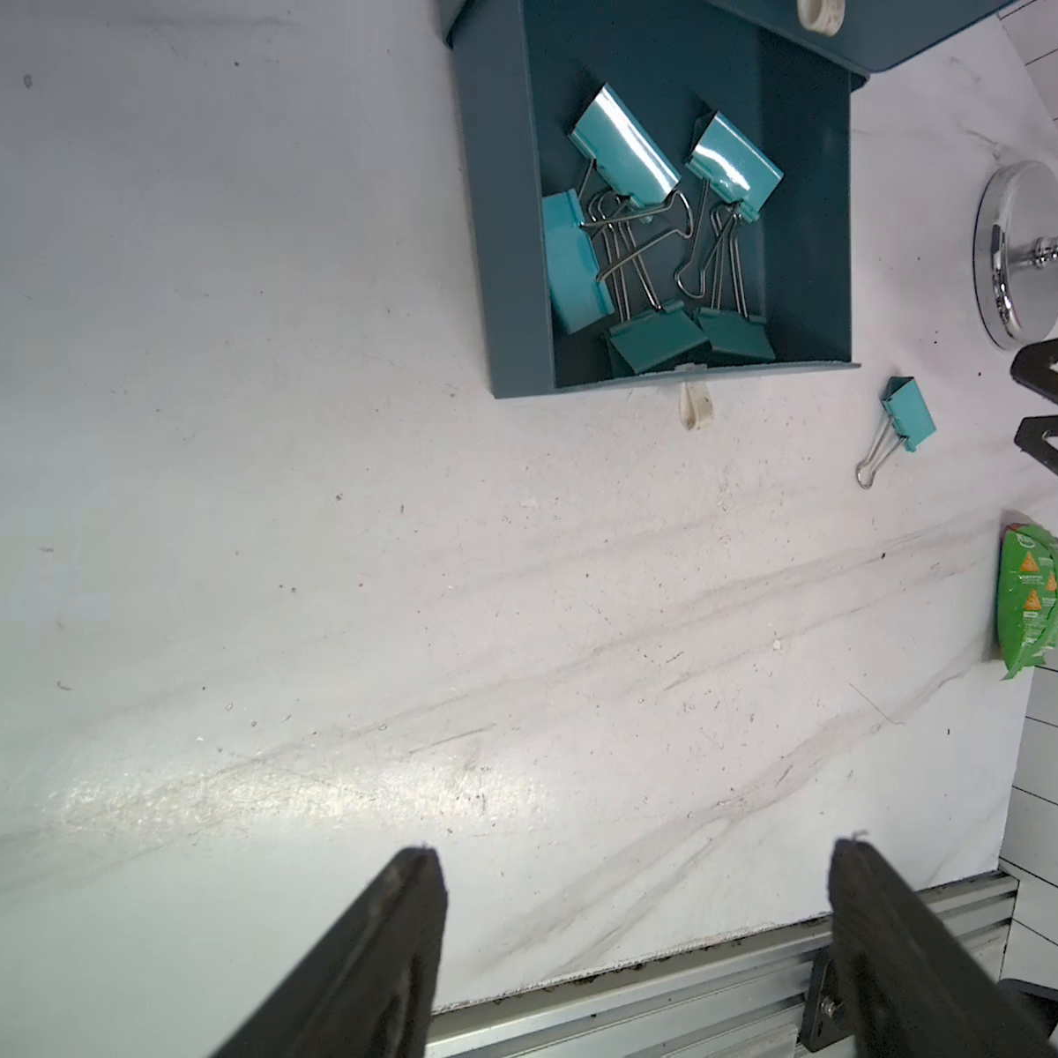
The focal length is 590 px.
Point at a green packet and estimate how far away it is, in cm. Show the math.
Pixel: (1033, 589)
Edge pixels: (1037, 525), (1037, 664)
Span in pixels = 664 - 525 = 139 px
Real span: about 13.9 cm
Distance from the camera = focal length * real span / span in pixels = 590 * 13.9 / 139 = 59.0 cm
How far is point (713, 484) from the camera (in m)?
0.355
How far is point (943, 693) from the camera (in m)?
0.557
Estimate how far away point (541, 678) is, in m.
0.297
